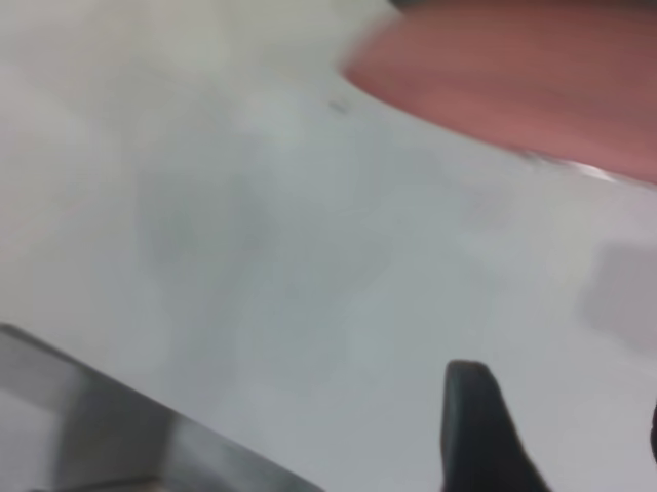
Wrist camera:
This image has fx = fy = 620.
The camera is separated from pixel (355,218) by 39.5 cm.
The range from the camera to pixel (288,447) is 42.5 cm.
As far as I can tell, pixel (448,178) is 36.7 cm from the camera.
Along the camera's viewing axis, pixel (386,466) is 39.5 cm out.
Pixel (392,227) is at a depth of 38.4 cm.
The photo places pixel (423,155) at a depth of 37.3 cm.
